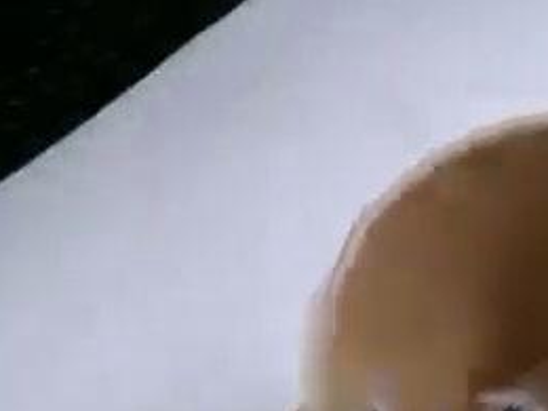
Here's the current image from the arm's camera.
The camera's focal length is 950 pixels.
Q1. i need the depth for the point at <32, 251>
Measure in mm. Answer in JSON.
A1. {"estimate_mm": 372}

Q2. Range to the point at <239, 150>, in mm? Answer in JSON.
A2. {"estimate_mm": 363}

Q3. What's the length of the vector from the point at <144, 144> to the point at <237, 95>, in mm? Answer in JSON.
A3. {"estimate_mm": 40}

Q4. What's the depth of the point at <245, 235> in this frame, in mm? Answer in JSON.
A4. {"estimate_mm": 347}

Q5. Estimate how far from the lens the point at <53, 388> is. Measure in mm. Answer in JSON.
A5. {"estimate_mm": 344}

